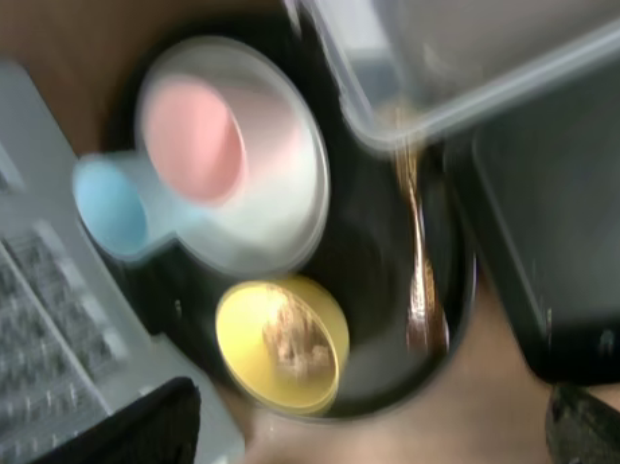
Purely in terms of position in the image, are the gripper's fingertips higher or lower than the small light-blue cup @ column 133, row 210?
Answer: The gripper's fingertips are lower in the image.
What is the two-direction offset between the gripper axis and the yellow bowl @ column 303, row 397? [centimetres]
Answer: It's 6.1 centimetres to the left and 21.9 centimetres down in the gripper's frame.
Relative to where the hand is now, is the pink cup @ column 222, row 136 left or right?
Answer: Should be left.
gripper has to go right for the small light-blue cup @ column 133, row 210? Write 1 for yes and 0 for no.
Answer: 0
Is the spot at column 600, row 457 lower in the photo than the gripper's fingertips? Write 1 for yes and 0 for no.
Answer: 1.
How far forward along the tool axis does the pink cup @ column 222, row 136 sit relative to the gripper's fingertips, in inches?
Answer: The pink cup @ column 222, row 136 is 8.0 inches ahead.
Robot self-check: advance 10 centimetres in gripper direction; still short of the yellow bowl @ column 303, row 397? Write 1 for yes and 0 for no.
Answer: 1
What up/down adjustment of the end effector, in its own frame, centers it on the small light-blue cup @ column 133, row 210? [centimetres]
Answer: Move the gripper 4.1 centimetres down.
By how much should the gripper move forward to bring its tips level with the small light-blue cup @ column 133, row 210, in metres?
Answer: Still 0.226 metres.
